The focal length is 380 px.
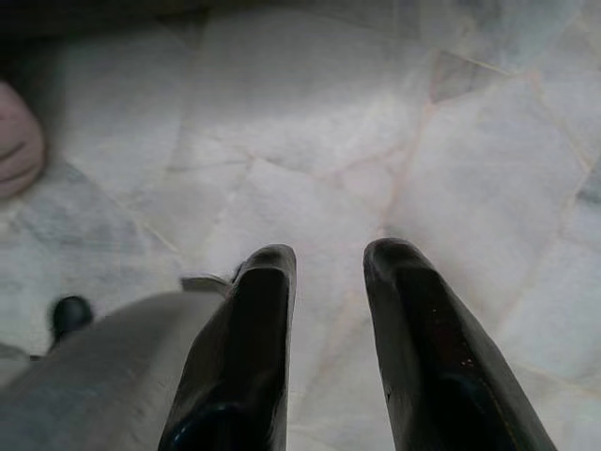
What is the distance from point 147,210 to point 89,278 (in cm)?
15.1

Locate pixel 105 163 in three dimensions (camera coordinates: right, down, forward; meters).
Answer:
(-0.335, -0.102, 0.654)

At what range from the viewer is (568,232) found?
646 millimetres

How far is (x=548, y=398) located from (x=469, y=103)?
1.707 feet

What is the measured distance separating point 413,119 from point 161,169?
0.443m

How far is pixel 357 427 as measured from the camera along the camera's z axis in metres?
0.630

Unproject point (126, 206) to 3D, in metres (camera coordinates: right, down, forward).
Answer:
(-0.295, -0.027, 0.645)

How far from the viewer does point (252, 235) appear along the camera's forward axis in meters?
0.642

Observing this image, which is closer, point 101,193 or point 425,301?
point 425,301

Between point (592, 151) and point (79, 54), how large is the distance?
98.3 centimetres

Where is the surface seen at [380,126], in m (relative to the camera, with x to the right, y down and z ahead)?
(0.140, -0.164, 0.647)

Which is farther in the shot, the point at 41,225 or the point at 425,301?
the point at 41,225

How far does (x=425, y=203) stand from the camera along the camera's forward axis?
643 millimetres

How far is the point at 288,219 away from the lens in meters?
0.643

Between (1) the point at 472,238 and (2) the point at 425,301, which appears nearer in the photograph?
(2) the point at 425,301

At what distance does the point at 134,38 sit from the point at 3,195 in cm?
37.9

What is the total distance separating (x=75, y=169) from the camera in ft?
2.146

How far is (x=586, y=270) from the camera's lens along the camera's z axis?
64.4 centimetres

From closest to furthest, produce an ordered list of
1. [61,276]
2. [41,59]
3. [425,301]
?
[425,301] → [61,276] → [41,59]

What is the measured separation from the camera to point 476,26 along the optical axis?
0.653m

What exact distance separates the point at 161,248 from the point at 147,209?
0.234 ft

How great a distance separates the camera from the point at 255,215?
25.33 inches

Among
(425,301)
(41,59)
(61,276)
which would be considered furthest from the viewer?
(41,59)
